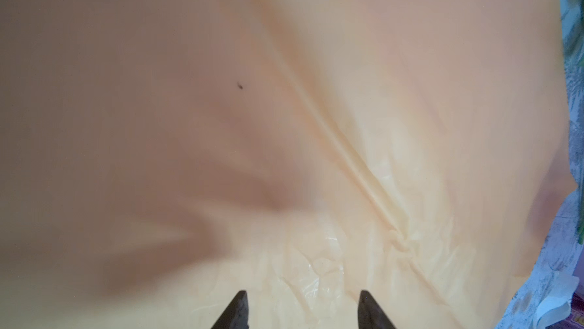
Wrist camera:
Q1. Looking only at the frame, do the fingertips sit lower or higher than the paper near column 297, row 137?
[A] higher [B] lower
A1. [B] lower

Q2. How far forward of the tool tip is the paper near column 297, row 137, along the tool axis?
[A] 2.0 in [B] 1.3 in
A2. [A] 2.0 in

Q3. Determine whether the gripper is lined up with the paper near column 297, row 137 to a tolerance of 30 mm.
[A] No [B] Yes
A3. [A] No

